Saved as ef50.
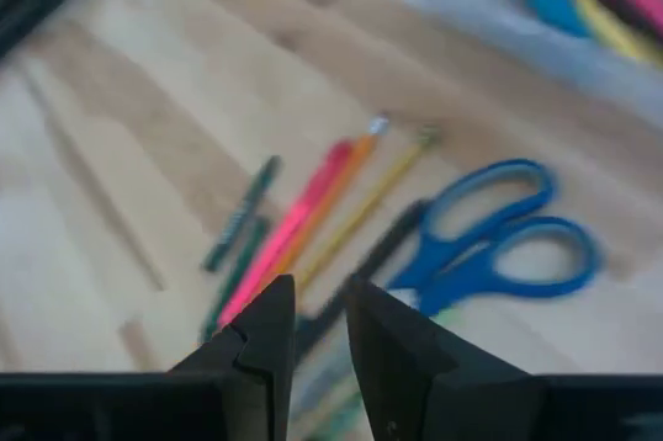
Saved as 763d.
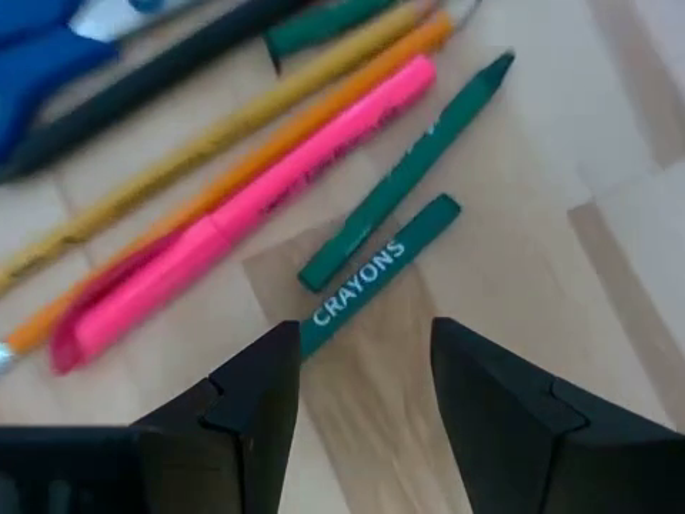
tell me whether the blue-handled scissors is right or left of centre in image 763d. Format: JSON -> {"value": "left"}
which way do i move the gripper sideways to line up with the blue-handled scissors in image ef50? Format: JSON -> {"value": "right"}
